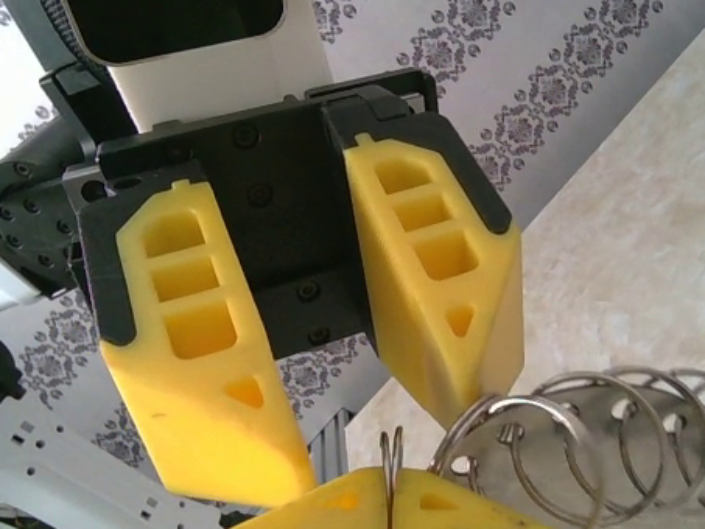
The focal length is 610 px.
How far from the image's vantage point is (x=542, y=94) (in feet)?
2.365

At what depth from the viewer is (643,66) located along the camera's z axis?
71.6 centimetres

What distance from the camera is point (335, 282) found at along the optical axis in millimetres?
168

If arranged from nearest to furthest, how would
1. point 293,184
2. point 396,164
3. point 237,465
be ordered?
1. point 237,465
2. point 396,164
3. point 293,184

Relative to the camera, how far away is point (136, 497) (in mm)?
480

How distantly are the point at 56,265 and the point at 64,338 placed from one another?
577mm

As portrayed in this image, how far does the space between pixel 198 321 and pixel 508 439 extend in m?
0.061

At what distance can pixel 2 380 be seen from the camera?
0.433 metres

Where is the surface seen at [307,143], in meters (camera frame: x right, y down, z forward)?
(-0.011, -0.029, 0.149)

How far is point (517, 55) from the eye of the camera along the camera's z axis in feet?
2.312

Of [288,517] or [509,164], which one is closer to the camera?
[288,517]

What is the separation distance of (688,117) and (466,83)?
0.809 ft

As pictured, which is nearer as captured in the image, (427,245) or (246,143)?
(427,245)

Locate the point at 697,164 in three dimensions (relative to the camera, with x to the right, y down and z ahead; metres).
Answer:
(0.304, -0.088, 0.519)

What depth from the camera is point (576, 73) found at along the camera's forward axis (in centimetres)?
71.5

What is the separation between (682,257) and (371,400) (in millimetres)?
474

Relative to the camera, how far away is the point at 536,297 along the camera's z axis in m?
0.606

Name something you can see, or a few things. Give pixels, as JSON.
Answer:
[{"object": "keyring", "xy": [638, 436]}]
